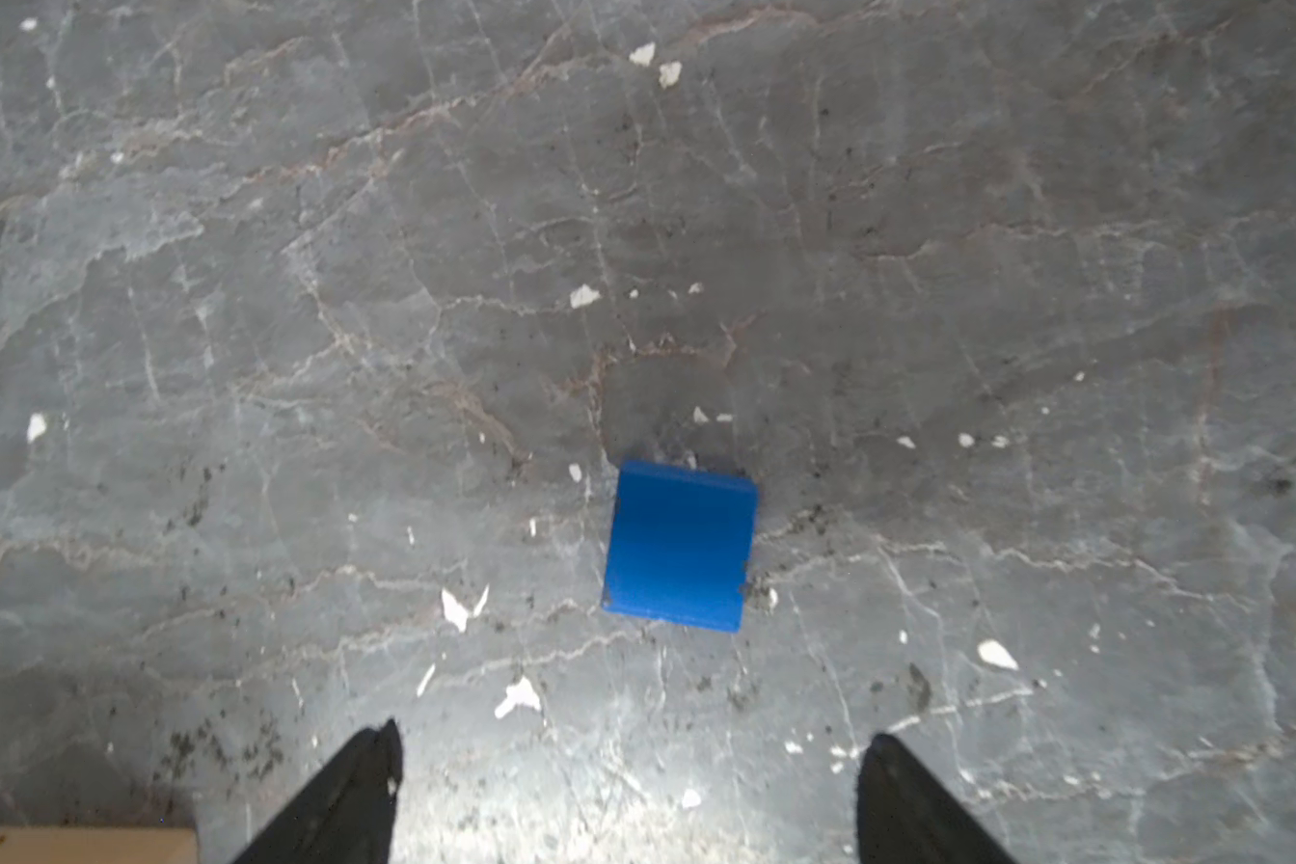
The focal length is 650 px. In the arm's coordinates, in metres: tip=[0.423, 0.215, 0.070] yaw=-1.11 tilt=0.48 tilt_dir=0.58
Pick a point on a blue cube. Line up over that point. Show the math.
Blue cube: pixel (683, 525)
Where the gripper would land: (635, 624)
Offset right in the picture ≈ 0.010 m
Offset up in the picture ≈ 0.025 m
Picture right, in the arm's axes = (cos(yaw), sin(yaw)) = (cos(-1.11), sin(-1.11)) = (0.445, -0.896)
Picture up, in the arm's axes = (-sin(yaw), cos(yaw)) = (0.896, 0.445)
Move = offset right × picture right + offset up × picture up = 0.010 × (0.445, -0.896) + 0.025 × (0.896, 0.445) = (0.027, 0.002) m
Goal = tip + move = (0.423, 0.215) + (0.027, 0.002) = (0.450, 0.217) m
Length of the move = √(0.027² + 0.002²) = 0.027 m
Already lined up (within 0.02 m)? 0.027 ≥ 0.02, so no
